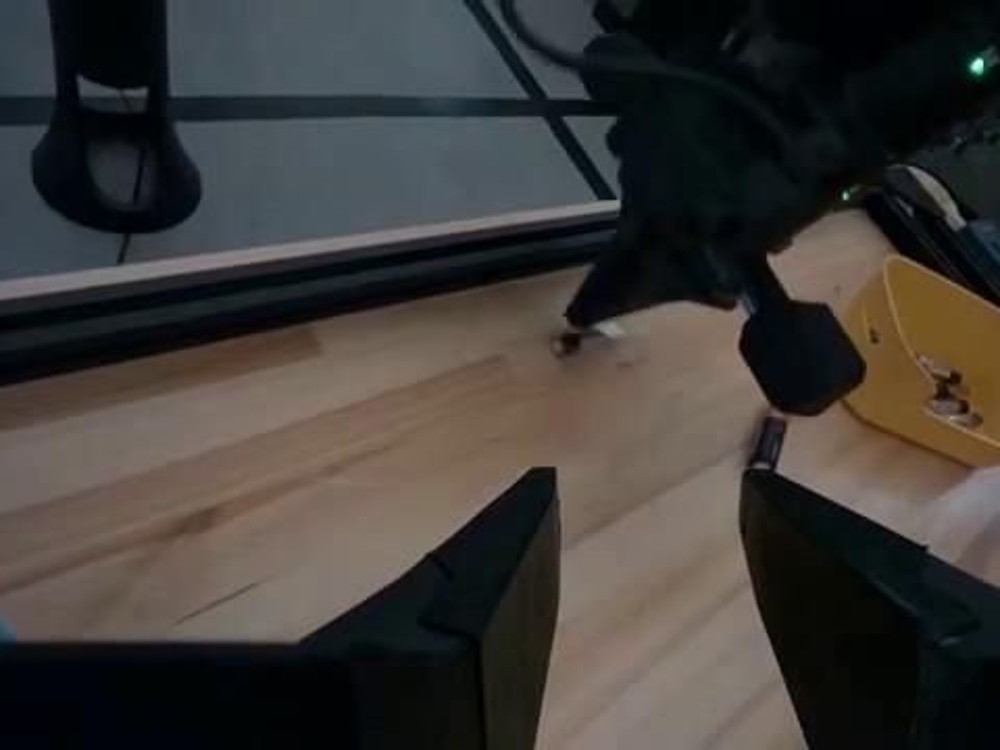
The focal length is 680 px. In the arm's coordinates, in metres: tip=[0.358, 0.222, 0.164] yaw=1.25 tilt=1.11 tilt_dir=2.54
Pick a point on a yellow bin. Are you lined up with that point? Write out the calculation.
Yellow bin: pixel (961, 392)
Going straight down, the gripper lands at: (381, 712)
Offset right in the image ≈ 0.359 m
Offset up in the image ≈ 0.240 m
Image right, in the arm's axes = (cos(yaw), sin(yaw)) = (cos(1.25), sin(1.25)) = (0.315, 0.949)
Image up, in the arm's axes = (-sin(yaw), cos(yaw)) = (-0.949, 0.315)
Move = offset right * image right + offset up * image up = 0.359 * (0.315, 0.949) + 0.240 * (-0.949, 0.315) = (-0.115, 0.416) m
Target = tip + move = (0.358, 0.222) + (-0.115, 0.416) = (0.243, 0.638) m
Length of the move = sqrt((-0.115)^2 + 0.416^2) = 0.432 m
Lined up (within 0.02 m)? 0.432 >= 0.02, so no
